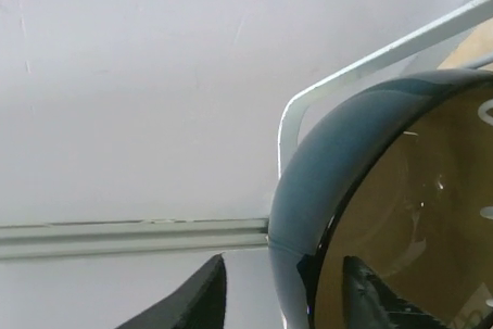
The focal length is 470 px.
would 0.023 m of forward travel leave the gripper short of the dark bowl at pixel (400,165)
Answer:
Yes
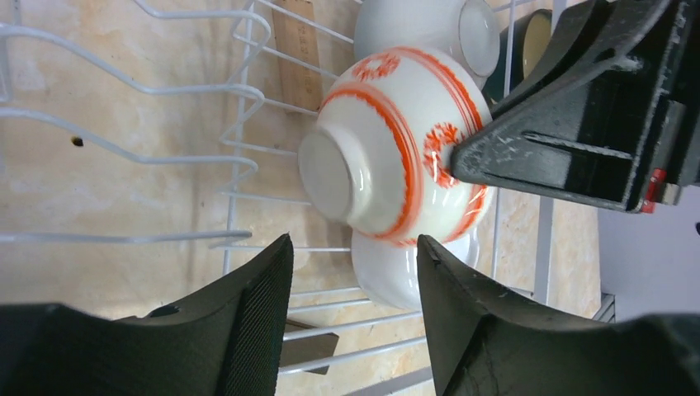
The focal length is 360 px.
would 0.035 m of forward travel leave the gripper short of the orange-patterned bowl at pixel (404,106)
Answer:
Yes
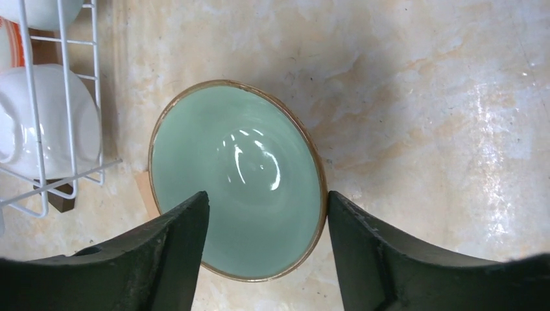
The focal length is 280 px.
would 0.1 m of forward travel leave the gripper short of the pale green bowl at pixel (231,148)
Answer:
No
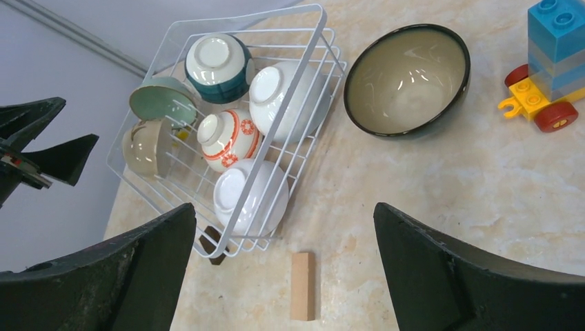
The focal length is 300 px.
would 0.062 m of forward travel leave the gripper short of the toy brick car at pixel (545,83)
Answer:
Yes
